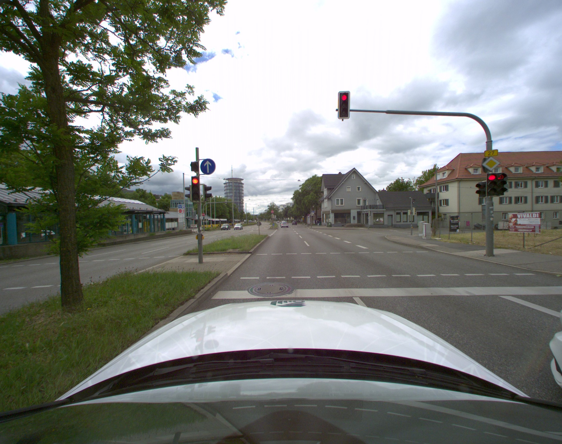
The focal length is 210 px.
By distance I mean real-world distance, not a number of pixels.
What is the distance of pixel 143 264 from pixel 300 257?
19.9 ft

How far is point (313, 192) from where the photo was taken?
197 ft

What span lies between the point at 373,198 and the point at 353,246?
115 ft

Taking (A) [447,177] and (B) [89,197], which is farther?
(A) [447,177]

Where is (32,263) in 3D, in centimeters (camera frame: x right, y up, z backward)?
(-1247, -207, -1039)

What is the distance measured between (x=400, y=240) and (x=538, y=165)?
48939 mm

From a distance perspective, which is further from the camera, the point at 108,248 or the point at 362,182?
the point at 362,182

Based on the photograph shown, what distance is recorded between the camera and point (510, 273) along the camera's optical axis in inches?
234

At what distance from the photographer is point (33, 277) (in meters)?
6.89

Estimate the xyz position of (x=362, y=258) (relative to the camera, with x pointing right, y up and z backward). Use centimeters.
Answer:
(318, -151, -860)

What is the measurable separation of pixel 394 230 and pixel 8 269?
3851cm

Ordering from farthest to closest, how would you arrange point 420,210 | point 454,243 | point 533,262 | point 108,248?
point 420,210 → point 108,248 → point 454,243 → point 533,262

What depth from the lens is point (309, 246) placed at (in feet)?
40.9

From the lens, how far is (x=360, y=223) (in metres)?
43.4

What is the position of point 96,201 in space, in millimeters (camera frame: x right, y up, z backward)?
(-3218, 325, -3583)

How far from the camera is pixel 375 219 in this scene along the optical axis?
4372 centimetres

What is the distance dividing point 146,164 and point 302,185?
205 feet

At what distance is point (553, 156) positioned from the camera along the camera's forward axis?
42.8 meters

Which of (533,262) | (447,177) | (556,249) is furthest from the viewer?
(447,177)

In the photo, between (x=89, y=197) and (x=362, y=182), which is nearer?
(x=89, y=197)

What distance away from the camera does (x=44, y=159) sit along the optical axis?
3.10 metres

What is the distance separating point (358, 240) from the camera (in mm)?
16212

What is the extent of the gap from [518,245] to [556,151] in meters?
59.0
